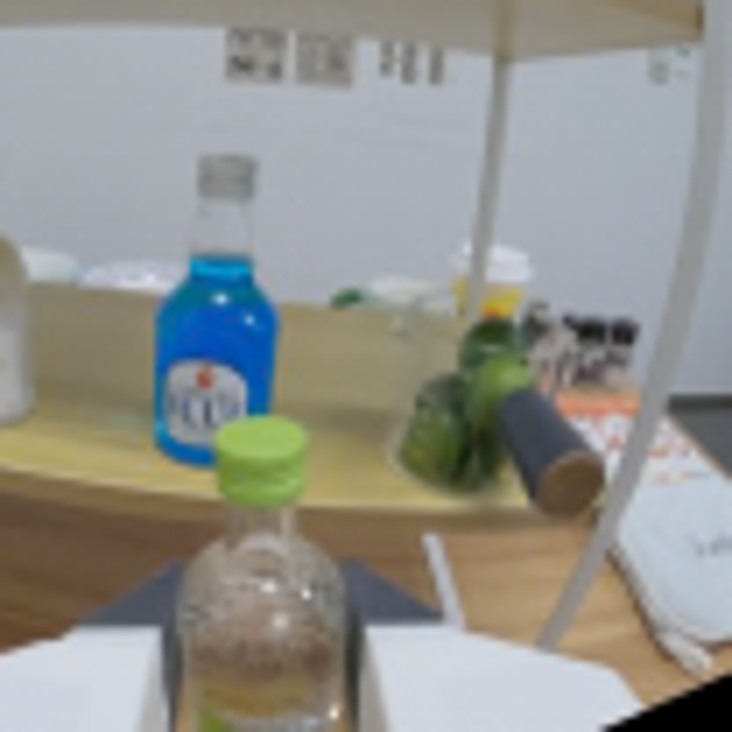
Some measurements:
Input: depth of point 418,144
Output: approximately 1.909m
Input: What is the depth value of point 285,186?
Output: approximately 1.905m
Input: Am I right that point 109,658 is closer to the camera than point 165,601, or not? (yes/no)
Output: yes
